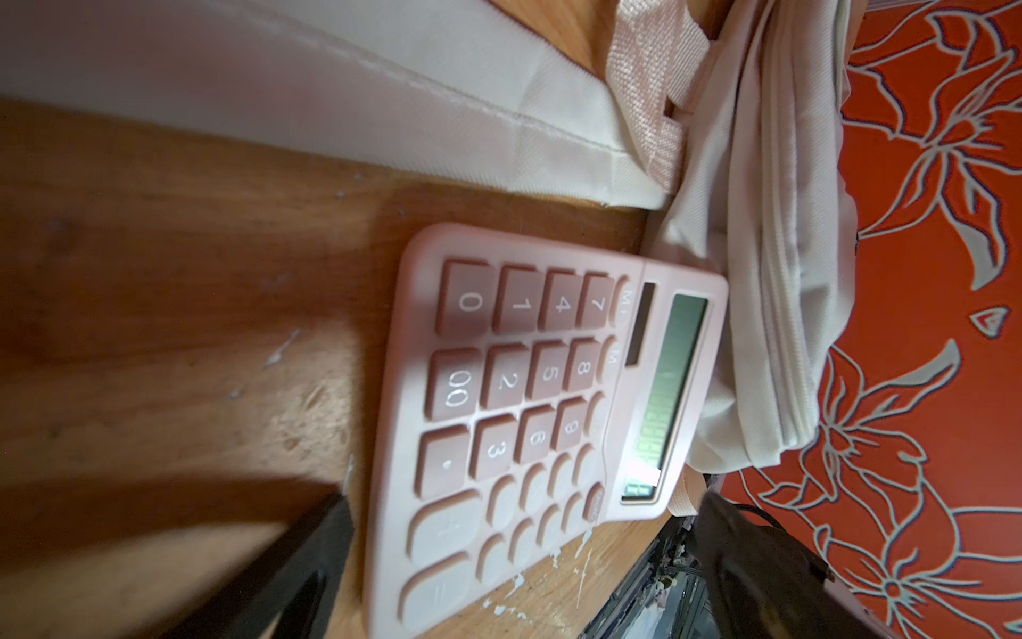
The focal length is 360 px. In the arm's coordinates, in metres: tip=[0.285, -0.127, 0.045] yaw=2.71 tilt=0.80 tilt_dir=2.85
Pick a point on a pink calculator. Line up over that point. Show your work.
Pink calculator: at (530, 408)
Spot straight below the gripper: (476, 479)
Error right in the image: about 0.020 m
Error up in the image: about 0.014 m
Image right, in the arm's axes = (cos(yaw), sin(yaw)) = (cos(2.71), sin(2.71)) = (-0.908, 0.418)
Image up, in the arm's axes = (-sin(yaw), cos(yaw)) = (-0.418, -0.908)
Move = error right * image right + error up * image up = 0.020 * (-0.908, 0.418) + 0.014 * (-0.418, -0.908) = (-0.024, -0.004) m
New position = tip + move = (0.285, -0.127) + (-0.024, -0.004) = (0.261, -0.131) m
Distance to move = sqrt((-0.024)^2 + (-0.004)^2) = 0.024 m
Lined up already (within 0.02 m)? 0.024 >= 0.02, so no
